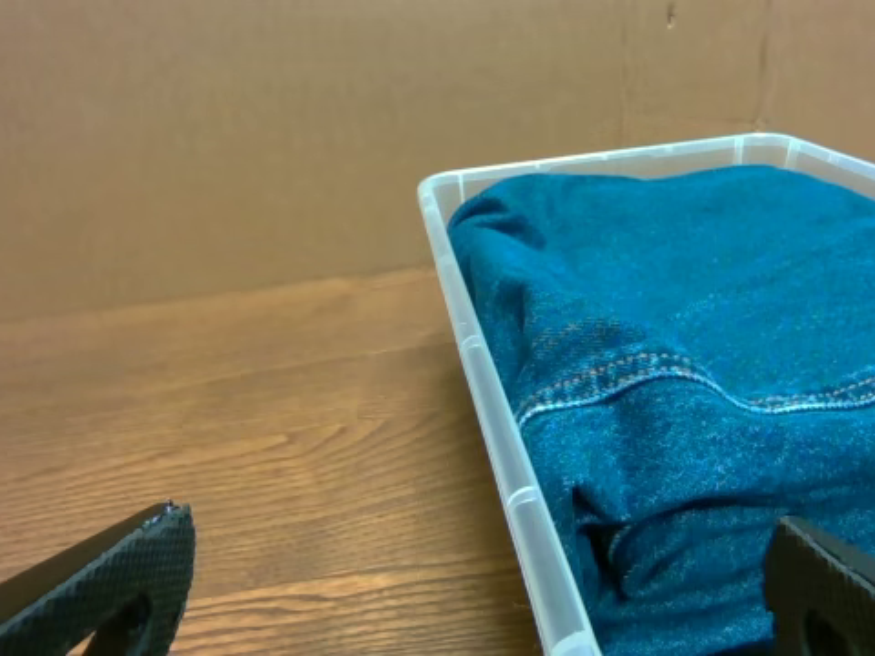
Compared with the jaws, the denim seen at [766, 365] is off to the right.
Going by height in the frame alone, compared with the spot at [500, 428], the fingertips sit lower.
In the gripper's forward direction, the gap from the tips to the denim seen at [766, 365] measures 4.4 inches.
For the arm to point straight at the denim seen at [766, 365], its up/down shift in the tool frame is 1.2 inches down.
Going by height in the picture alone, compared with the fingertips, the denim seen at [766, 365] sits higher.
